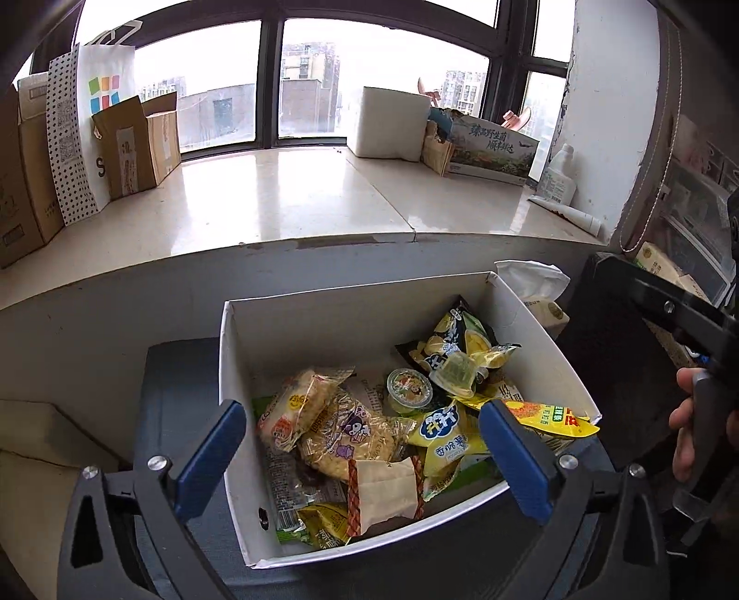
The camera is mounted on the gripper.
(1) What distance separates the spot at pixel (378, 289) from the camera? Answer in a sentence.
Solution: The spot at pixel (378, 289) has a depth from the camera of 10.6in.
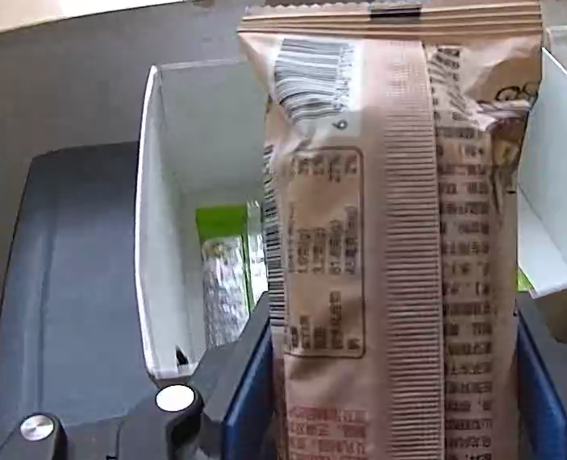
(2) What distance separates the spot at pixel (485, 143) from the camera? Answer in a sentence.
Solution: The spot at pixel (485, 143) has a depth from the camera of 3.4in.
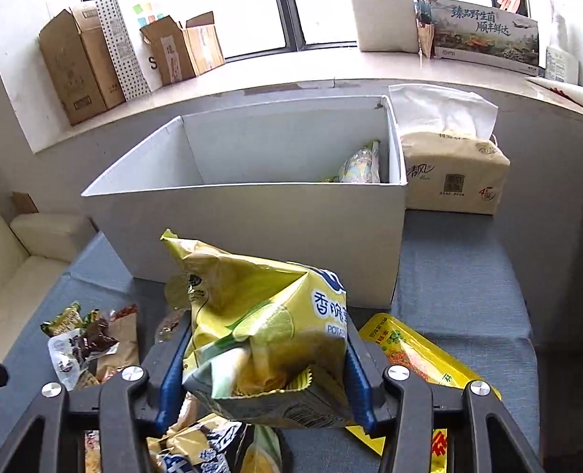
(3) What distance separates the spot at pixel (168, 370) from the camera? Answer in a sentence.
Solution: The spot at pixel (168, 370) has a depth from the camera of 2.9in.
